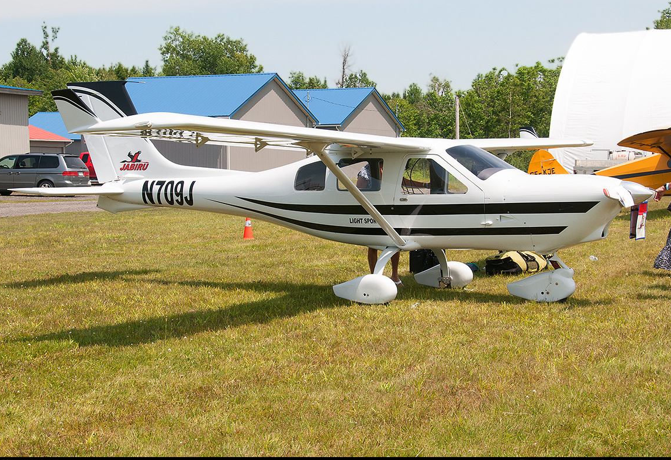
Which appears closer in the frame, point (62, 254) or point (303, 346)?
point (303, 346)

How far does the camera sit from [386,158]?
25.7 feet

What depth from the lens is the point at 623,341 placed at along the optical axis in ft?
18.7

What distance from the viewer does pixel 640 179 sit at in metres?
17.3

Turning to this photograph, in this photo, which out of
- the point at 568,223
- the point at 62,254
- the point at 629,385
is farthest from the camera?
the point at 62,254

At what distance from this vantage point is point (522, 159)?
39.0 meters

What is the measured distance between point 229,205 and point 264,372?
14.1 feet

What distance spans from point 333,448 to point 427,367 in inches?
64.0

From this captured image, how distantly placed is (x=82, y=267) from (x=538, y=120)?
156ft

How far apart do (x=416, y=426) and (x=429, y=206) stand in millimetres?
4088

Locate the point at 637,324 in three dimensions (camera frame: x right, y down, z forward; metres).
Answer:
(3.28, 1.03, 6.26)

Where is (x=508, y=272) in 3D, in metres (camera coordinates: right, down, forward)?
(2.83, 0.70, 9.38)

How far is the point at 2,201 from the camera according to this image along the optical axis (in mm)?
23940

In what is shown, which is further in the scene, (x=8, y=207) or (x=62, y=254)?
(x=8, y=207)

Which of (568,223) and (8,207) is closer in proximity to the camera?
(568,223)

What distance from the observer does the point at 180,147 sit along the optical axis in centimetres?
3760

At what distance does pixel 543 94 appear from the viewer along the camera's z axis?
2000 inches

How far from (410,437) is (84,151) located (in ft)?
156

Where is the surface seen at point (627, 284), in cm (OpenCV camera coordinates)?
(427, 80, 842)

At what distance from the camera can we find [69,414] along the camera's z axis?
4.20 m

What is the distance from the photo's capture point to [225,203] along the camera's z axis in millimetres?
8879

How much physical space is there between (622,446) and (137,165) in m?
8.41

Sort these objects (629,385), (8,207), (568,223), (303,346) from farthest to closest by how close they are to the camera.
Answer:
1. (8,207)
2. (568,223)
3. (303,346)
4. (629,385)
